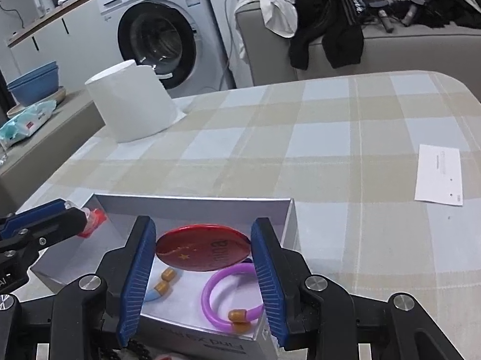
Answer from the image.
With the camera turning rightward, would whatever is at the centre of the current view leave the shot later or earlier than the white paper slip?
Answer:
earlier
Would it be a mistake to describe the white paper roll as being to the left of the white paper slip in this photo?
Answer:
no
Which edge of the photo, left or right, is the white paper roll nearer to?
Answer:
left
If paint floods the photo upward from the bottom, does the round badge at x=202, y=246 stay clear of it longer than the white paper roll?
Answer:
no
